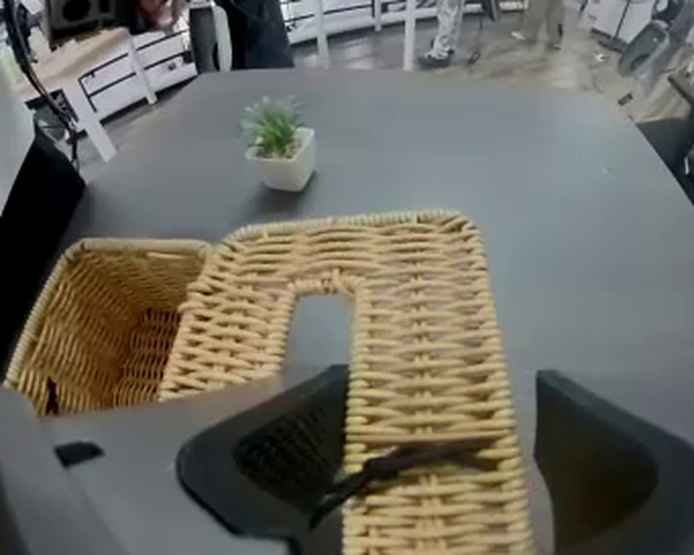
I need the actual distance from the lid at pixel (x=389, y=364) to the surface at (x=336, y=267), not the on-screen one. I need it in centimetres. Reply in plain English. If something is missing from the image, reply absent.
The Euclidean distance from the lid at pixel (x=389, y=364) to the surface at (x=336, y=267) measures 4.8 centimeters.

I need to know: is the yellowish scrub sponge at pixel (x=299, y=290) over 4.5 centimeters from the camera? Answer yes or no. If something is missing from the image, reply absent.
absent

